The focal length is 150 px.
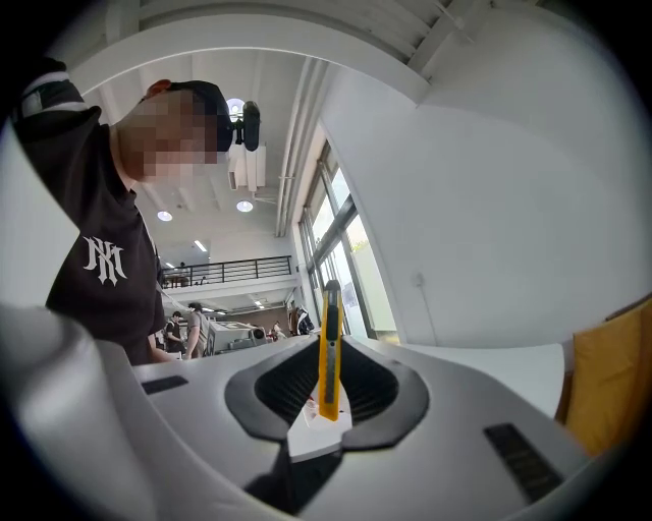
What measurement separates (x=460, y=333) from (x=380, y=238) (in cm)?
109.1

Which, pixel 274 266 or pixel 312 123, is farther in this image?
pixel 274 266

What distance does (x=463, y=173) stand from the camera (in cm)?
71.1

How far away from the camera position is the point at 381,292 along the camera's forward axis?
6.911ft

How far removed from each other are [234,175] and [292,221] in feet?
8.451

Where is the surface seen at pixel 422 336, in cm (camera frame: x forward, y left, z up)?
(110.1, -77.1, -64.7)

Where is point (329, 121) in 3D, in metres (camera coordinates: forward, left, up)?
(2.172, 0.026, 2.469)

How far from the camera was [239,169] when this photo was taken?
3.635 metres

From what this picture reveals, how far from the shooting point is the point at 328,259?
354.6 centimetres

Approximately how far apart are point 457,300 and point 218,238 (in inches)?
286.01

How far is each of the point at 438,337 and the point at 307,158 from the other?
414.8 cm

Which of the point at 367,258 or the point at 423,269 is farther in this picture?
the point at 367,258

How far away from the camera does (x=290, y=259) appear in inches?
245.73

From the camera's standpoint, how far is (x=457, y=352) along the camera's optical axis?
666 millimetres

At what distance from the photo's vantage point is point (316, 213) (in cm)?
439.9

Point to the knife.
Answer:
(330,314)

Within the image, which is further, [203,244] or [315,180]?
[203,244]

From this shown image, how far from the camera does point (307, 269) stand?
16.806ft
